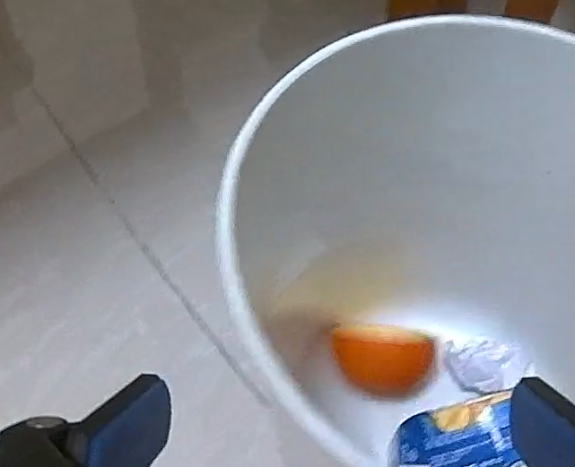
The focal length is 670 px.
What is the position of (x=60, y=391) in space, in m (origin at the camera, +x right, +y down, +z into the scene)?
(-0.206, 0.141, 0.559)

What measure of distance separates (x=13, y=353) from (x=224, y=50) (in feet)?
1.50

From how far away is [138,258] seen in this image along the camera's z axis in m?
0.64

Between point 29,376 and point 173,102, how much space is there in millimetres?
363

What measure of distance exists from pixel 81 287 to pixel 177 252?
0.333ft

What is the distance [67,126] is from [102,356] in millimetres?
303

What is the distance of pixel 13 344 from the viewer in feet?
1.92

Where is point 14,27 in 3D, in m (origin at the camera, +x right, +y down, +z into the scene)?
(-0.399, -0.295, 0.865)

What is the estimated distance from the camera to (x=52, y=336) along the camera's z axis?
59.1 centimetres

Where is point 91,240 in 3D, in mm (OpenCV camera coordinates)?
(-201, 7, 653)

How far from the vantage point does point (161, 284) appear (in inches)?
24.53

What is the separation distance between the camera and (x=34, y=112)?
30.05 inches

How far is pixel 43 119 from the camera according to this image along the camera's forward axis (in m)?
0.76

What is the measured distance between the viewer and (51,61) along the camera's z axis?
32.19 inches

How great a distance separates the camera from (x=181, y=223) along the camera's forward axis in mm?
664

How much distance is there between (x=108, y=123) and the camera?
74.8 centimetres

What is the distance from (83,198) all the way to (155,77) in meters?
0.20
